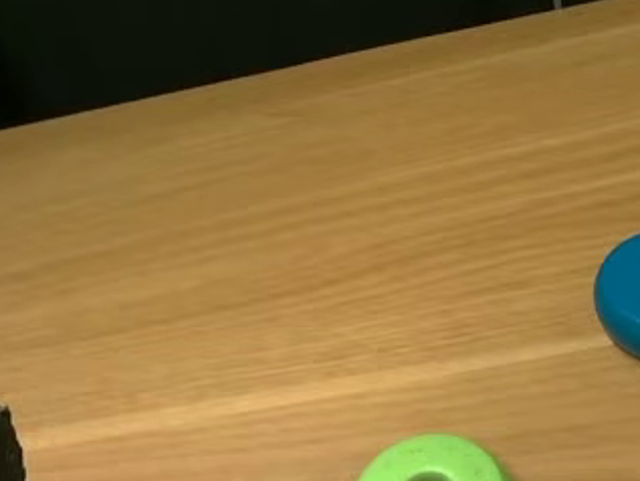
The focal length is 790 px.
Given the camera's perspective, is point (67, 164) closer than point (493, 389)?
No

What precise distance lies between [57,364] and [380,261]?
15.6 cm

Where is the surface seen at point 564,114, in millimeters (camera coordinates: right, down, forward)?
(142, -73, 445)

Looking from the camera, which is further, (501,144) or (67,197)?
(67,197)

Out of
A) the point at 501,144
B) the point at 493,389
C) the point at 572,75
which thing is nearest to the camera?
the point at 493,389

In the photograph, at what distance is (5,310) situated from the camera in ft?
1.411

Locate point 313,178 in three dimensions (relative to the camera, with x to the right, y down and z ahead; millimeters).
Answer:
(-3, -36, 458)

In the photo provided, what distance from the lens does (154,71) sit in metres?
0.726

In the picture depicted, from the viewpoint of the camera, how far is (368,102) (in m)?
0.524

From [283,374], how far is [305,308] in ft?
0.135

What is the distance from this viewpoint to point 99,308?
409 mm

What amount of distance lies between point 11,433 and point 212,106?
514 millimetres

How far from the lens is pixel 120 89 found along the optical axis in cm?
73.8

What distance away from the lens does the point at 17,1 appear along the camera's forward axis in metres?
0.693

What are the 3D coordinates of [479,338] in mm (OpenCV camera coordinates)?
(64, 39, 319)

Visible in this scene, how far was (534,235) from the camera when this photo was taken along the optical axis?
0.362 m

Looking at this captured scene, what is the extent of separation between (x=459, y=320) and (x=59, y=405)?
0.175 metres

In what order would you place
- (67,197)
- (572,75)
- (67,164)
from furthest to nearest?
1. (67,164)
2. (67,197)
3. (572,75)

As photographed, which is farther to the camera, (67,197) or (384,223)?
(67,197)

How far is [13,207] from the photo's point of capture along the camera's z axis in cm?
53.0

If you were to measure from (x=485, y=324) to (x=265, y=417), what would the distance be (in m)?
0.095

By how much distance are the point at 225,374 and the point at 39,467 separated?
79mm

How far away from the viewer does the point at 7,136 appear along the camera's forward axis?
0.638 m
